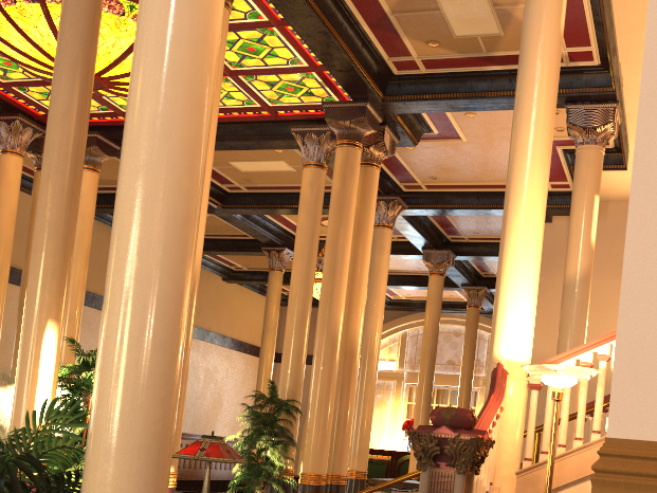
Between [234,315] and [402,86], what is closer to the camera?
[402,86]

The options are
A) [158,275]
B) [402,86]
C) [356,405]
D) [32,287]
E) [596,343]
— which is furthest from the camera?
[356,405]

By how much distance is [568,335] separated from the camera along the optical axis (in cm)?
1144

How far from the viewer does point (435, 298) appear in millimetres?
20530

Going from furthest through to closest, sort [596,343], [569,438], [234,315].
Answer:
[234,315]
[569,438]
[596,343]

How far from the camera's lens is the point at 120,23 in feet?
37.1

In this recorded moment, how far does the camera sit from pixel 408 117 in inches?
539

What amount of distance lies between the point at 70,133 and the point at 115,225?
4.88 meters

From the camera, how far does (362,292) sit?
13.2 meters

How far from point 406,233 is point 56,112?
11.8 meters

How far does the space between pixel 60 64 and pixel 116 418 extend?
18.6 feet

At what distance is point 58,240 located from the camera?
27.1ft

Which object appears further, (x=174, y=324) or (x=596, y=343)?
(x=596, y=343)

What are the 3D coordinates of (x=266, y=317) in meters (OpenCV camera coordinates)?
(-1.45, 1.70, 21.89)

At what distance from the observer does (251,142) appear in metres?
14.9

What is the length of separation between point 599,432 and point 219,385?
21144mm

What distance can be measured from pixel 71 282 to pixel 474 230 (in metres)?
8.84

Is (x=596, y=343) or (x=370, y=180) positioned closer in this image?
(x=596, y=343)

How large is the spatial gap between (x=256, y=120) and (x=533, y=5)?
281 inches

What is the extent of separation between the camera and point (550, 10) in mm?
7984

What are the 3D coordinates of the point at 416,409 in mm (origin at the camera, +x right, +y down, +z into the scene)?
(2002, 3597, 20082)

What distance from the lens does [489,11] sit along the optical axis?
34.9ft

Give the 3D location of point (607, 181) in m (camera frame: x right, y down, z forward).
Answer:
(4.83, -1.10, 16.23)
